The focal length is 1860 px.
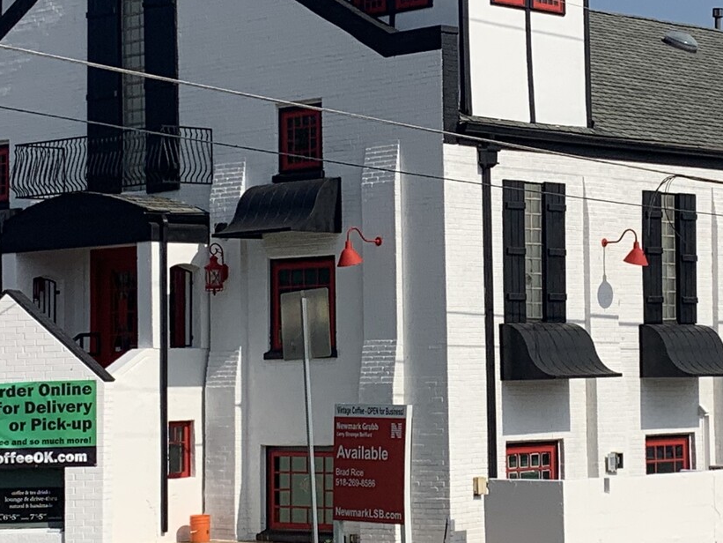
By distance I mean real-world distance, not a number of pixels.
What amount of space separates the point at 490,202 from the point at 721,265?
6012 millimetres

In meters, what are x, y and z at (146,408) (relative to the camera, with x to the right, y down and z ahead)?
(-3.58, 2.29, 31.64)

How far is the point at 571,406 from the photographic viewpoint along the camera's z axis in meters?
31.3

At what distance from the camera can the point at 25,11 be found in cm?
3625

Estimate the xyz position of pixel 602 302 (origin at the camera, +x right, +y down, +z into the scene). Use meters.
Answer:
(4.15, 0.54, 31.91)

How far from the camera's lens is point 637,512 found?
27.8 metres

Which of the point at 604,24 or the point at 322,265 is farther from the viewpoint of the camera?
the point at 604,24

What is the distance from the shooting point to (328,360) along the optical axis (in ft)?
103

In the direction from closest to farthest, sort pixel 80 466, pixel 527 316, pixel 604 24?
pixel 80 466 < pixel 527 316 < pixel 604 24

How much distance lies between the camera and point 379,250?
30384 mm

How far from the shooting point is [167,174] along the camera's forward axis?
3372 cm

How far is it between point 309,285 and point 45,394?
7.86m

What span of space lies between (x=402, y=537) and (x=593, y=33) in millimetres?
14918

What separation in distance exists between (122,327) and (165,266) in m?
3.01

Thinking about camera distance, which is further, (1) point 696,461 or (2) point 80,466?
(1) point 696,461

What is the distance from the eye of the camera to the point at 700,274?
110 feet

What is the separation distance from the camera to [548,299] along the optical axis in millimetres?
31102

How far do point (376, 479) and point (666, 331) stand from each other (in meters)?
8.71

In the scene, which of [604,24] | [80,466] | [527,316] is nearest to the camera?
[80,466]

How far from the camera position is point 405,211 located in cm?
3020

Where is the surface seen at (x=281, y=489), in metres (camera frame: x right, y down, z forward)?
(-1.35, 3.71, 32.06)

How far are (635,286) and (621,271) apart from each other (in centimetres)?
44

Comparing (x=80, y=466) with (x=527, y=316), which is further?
(x=527, y=316)
